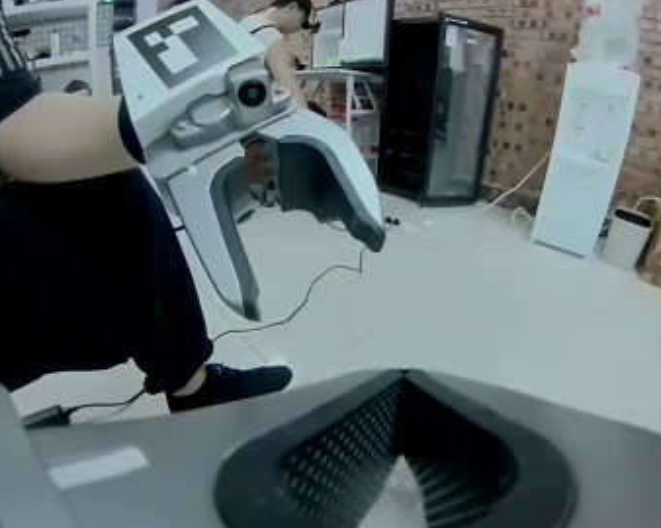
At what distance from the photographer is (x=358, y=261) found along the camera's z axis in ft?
3.712

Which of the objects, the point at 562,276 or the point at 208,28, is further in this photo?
the point at 562,276

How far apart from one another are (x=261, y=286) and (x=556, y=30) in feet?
6.008

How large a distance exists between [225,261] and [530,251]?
4.382 feet

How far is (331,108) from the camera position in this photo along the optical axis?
215.0 cm

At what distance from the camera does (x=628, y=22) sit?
52.6 centimetres

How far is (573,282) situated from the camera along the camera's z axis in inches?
34.96

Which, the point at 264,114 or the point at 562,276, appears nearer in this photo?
the point at 264,114

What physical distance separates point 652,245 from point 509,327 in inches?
33.27

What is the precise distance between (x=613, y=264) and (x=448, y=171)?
1.001m

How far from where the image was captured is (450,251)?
3.766 feet

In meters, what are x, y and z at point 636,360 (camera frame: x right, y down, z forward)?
(0.848, 0.321, 0.553)

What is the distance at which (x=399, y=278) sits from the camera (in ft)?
3.325

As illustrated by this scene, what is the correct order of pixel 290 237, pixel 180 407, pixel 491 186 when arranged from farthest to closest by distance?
pixel 491 186 → pixel 290 237 → pixel 180 407

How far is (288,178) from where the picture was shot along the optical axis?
0.677ft

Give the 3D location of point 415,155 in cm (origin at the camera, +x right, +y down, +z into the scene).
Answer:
(47.2, -62.2, 155.8)

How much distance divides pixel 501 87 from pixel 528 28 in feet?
1.203

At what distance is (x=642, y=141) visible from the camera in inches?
32.93

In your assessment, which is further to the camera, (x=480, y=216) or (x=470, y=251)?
(x=480, y=216)

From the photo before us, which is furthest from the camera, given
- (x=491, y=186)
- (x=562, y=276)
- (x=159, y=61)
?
(x=491, y=186)

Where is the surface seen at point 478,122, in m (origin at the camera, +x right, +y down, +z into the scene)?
(0.796, -0.788, 1.371)

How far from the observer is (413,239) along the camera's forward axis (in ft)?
4.112

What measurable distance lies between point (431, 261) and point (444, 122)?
819 millimetres
